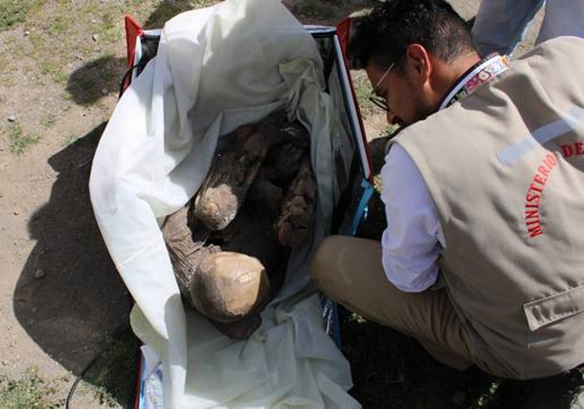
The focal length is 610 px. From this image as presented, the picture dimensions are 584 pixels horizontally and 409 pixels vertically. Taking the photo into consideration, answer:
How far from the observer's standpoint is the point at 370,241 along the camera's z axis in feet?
7.91

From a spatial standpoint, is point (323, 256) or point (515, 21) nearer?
point (323, 256)

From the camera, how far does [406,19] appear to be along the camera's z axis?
2.14 meters

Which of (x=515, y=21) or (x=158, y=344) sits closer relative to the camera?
(x=158, y=344)

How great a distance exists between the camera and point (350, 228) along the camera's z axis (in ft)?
9.09

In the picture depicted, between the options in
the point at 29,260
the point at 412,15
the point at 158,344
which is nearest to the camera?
the point at 412,15

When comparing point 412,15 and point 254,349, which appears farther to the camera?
point 254,349

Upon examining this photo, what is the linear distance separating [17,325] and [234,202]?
47.2 inches

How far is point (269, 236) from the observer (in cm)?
275

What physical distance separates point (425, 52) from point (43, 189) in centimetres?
221

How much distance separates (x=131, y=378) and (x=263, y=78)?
157 centimetres

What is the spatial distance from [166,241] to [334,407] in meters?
0.99

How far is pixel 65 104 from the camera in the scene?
11.8 feet

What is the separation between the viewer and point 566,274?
1812 millimetres

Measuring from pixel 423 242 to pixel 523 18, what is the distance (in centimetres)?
201

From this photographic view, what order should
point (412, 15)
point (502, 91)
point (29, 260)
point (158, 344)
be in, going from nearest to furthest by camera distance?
point (502, 91) → point (412, 15) → point (158, 344) → point (29, 260)

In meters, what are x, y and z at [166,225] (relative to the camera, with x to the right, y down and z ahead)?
(-0.56, 0.09, 2.70)

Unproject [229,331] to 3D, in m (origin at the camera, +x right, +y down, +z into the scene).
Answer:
(-0.26, 0.54, 2.57)

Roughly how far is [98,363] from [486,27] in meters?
2.65

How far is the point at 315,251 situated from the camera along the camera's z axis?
2.75 metres

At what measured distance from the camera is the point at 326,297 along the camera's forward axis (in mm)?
2783

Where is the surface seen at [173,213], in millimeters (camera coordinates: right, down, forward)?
(-534, 38, 2736)

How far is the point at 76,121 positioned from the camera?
139 inches
